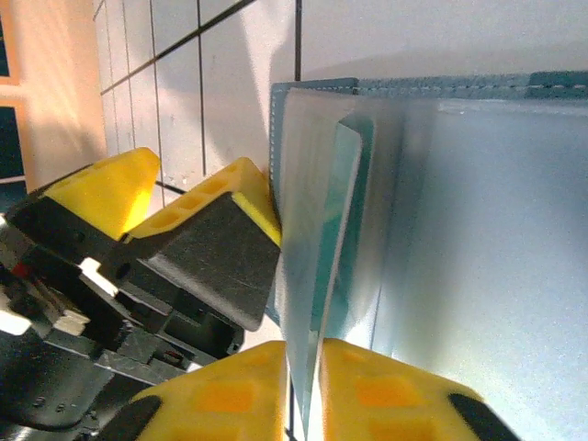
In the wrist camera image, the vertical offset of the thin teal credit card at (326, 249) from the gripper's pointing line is 1.0 inches up.
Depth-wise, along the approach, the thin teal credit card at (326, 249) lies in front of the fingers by 0.5 inches.
